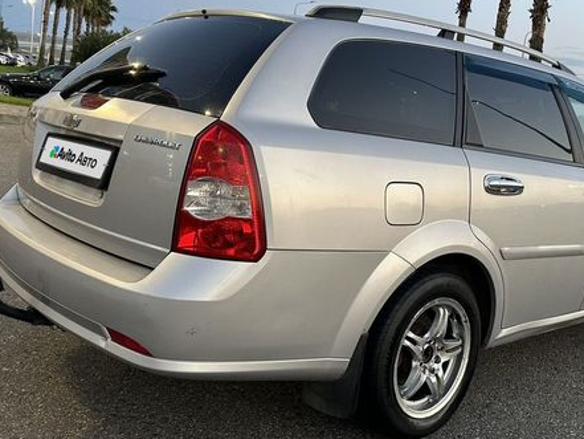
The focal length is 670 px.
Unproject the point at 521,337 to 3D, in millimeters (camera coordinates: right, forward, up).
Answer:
(1144, 3286, -589)

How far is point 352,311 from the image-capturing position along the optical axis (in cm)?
251

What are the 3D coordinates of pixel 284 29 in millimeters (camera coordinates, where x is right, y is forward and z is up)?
(-32, 2587, 744)

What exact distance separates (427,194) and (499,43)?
119 cm

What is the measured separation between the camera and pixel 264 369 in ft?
7.91

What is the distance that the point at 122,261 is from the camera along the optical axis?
2.50 m

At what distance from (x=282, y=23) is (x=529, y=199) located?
4.58ft

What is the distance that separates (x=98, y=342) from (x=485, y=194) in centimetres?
166

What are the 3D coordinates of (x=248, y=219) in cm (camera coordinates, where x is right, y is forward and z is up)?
(-14, 227, 0)

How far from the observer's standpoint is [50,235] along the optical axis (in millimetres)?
2831

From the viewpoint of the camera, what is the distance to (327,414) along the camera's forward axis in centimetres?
280

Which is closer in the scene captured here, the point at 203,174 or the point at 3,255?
the point at 203,174

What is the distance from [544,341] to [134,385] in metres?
2.55

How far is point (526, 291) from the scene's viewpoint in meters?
3.15

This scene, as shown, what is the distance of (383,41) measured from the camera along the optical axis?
279 cm

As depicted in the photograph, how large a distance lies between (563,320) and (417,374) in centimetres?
106

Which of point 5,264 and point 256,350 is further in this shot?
point 5,264

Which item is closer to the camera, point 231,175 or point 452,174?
point 231,175

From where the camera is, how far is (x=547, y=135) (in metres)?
3.32

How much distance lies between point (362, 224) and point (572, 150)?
160cm

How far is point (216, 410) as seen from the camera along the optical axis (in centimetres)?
302
